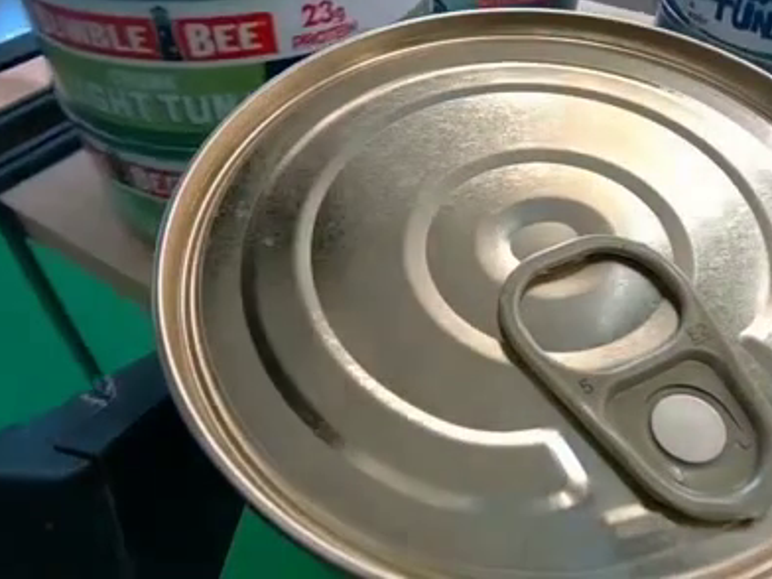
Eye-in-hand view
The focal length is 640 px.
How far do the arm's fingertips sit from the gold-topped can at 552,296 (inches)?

About 1.4 in.

